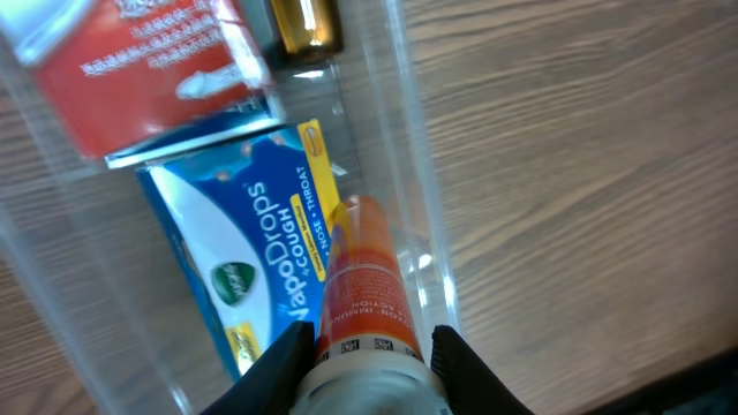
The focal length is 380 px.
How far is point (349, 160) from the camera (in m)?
0.219
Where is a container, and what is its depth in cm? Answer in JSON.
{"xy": [88, 253], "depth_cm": 20.8}
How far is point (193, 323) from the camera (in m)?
0.232
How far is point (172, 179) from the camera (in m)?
0.174
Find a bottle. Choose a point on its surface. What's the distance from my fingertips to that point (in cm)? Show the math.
Where the fingertips would meet: pixel (367, 341), depth: about 9.5 cm
Bottle: pixel (308, 22), depth: about 14.1 cm
Ahead = object depth - fingertip depth = 14.1 - 9.5 = 4.6 cm
Right of the fingertips: about -2.3 cm
Down from the fingertips: about -10.4 cm
Distance = sqrt(ahead^2 + right^2 + down^2) = sqrt(4.6^2 + (-2.3)^2 + (-10.4)^2) = 11.6 cm
